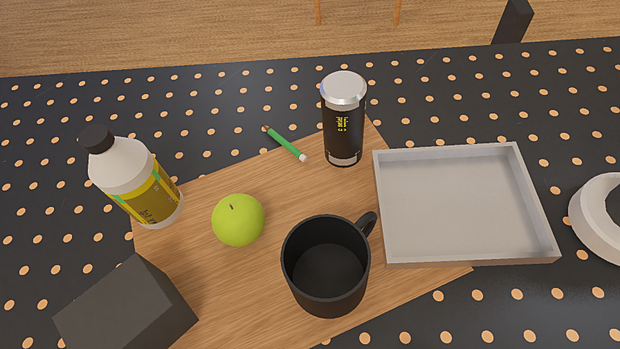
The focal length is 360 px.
* **point (292, 256) distance to camera (cm):** 40.5
* **distant one of the mug @ (328, 263), the pen @ (286, 144):** pen
* **Euclidean point (100, 169)–the bottle @ (131, 177) (cm):** 3.0
* **point (575, 278) distance to camera (cm):** 40.1
* **farther target (point (100, 169), point (405, 91)):** point (405, 91)
